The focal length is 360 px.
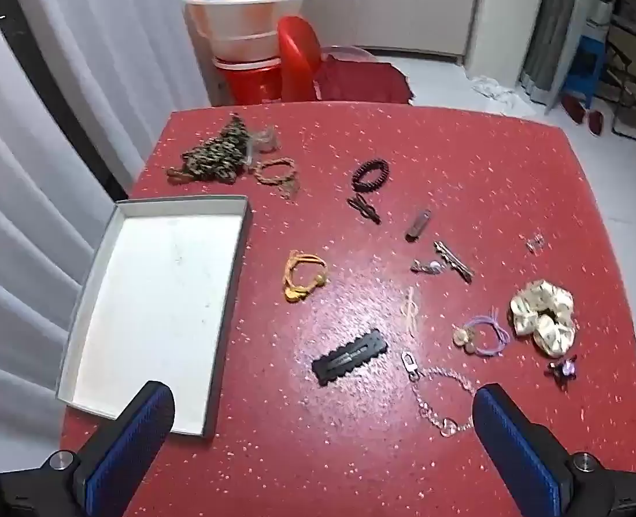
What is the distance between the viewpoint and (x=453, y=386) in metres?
0.333

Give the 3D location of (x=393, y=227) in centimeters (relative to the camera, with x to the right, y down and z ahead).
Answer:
(9.4, -3.9, 43.9)

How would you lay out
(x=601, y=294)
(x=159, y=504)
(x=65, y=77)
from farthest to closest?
(x=65, y=77), (x=601, y=294), (x=159, y=504)

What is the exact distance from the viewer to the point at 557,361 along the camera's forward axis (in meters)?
0.329

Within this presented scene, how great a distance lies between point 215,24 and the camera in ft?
3.100

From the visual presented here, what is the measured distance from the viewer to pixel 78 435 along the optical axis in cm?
33.2

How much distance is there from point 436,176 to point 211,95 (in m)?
1.029

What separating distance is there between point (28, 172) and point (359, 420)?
623 mm

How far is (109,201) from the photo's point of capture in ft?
2.132

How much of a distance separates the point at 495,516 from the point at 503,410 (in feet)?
0.978

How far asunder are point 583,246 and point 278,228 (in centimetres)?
42.5

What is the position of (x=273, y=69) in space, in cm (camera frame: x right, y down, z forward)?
(-15.9, -68.3, 115.9)

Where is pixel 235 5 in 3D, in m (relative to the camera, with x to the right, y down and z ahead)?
(-0.246, -0.761, 0.856)

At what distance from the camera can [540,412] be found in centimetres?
30.4

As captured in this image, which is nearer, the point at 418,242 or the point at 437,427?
the point at 437,427

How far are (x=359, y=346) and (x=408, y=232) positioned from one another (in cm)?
15.5

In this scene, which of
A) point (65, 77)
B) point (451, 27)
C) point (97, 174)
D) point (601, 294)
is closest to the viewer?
point (601, 294)

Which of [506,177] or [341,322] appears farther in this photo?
[506,177]

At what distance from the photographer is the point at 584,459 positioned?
0.192 feet

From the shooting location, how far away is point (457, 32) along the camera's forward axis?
4.700ft

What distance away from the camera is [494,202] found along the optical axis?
17.63 inches

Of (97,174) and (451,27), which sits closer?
(97,174)

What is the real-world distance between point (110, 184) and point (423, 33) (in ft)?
5.133
